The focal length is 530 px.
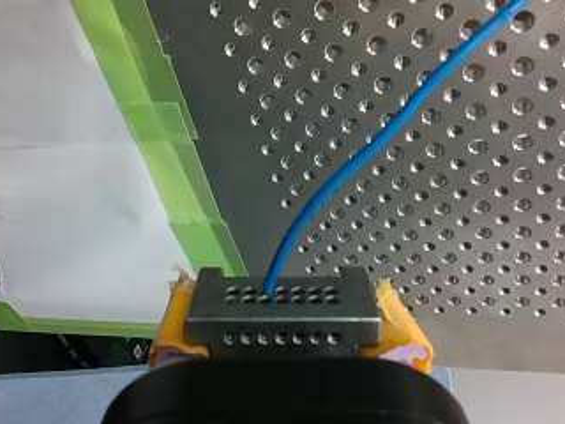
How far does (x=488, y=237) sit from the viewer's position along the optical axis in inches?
12.23

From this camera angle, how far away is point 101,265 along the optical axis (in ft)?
1.43

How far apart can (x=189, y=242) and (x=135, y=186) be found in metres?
0.06

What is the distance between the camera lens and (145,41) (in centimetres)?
27.7

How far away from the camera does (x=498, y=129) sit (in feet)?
0.87

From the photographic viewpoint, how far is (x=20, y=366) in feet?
2.82

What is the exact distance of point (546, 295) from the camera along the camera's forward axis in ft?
1.08

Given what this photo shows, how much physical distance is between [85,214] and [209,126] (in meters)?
0.15

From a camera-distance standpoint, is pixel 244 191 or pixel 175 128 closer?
pixel 175 128

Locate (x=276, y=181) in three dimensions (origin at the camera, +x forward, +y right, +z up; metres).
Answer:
(0.321, -0.004, 0.019)

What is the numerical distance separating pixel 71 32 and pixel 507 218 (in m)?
0.26

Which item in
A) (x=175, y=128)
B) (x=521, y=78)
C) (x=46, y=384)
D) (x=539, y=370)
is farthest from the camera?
(x=46, y=384)

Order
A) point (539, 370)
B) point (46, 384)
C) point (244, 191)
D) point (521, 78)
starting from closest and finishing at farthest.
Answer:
1. point (521, 78)
2. point (244, 191)
3. point (539, 370)
4. point (46, 384)

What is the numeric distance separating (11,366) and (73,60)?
0.71 metres

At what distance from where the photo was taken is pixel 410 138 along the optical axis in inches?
11.03

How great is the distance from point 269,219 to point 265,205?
0.01 meters

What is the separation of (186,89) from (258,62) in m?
0.05

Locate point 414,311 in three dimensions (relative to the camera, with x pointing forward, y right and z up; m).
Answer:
(0.371, 0.092, -0.070)

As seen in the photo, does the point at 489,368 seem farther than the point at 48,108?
Yes

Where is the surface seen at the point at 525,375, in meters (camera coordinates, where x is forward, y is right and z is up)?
(0.394, 0.179, -0.121)

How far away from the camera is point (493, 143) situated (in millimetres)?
268

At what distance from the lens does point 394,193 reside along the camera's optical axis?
304mm

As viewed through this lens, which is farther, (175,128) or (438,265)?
(438,265)
